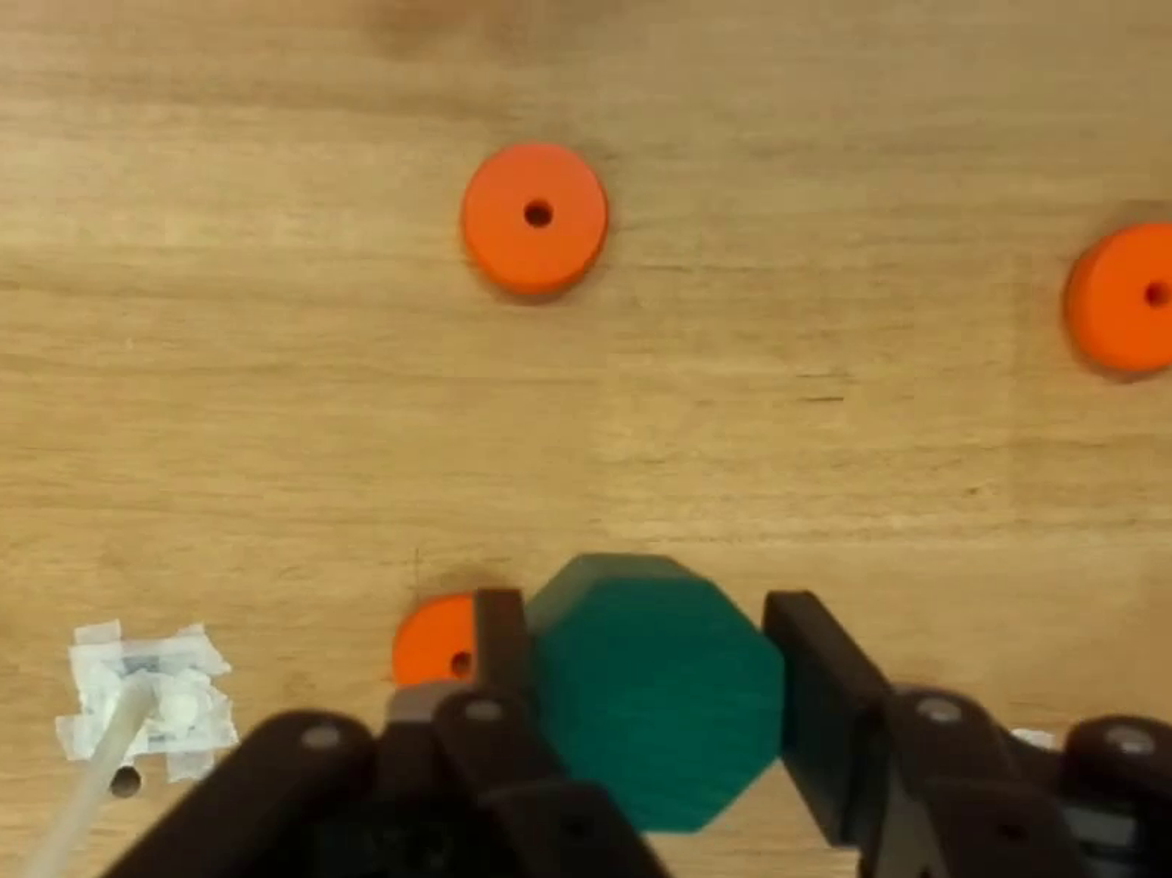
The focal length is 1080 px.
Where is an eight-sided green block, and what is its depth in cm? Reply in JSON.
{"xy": [655, 660], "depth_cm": 15.3}
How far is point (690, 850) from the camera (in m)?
0.30
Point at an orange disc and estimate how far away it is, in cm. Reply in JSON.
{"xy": [537, 196], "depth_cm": 27.2}
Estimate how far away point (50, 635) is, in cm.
29.4
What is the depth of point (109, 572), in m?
0.29
